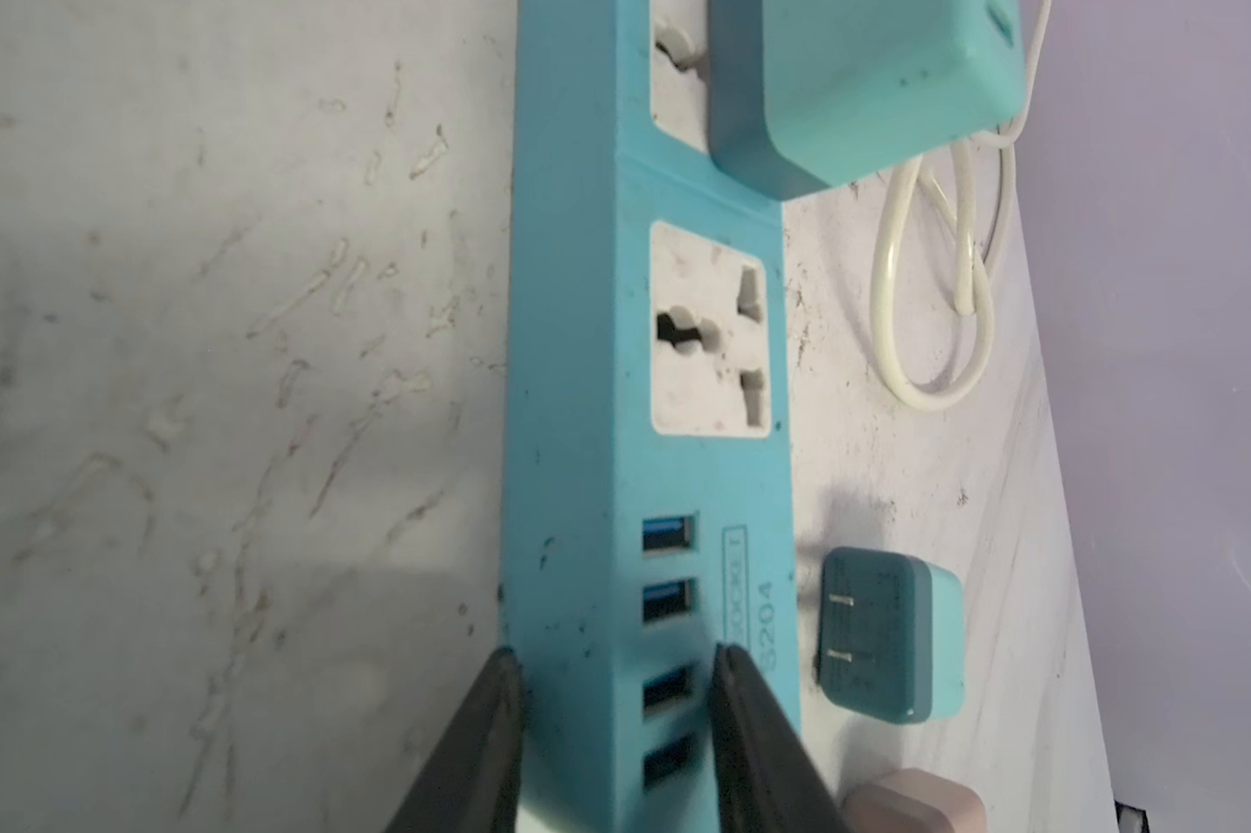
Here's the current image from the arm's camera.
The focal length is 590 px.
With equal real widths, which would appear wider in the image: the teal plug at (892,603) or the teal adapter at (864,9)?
the teal adapter

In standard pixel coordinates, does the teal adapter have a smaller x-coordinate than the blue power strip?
no

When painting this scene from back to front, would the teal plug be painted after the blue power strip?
no

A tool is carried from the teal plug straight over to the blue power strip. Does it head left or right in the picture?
left

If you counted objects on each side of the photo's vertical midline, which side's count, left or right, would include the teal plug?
right

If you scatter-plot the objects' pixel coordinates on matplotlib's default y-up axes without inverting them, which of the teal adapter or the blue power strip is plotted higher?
the blue power strip

